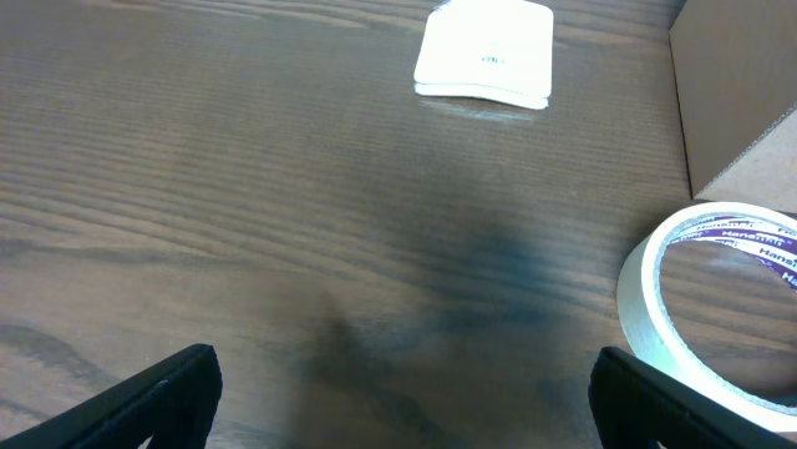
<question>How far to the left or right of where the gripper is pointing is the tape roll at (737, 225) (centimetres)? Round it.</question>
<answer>15 cm to the right</answer>
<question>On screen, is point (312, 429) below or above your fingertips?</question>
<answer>below</answer>
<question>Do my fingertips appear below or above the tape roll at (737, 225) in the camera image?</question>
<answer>below</answer>
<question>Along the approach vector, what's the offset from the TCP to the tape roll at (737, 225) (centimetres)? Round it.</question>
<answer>9 cm</answer>
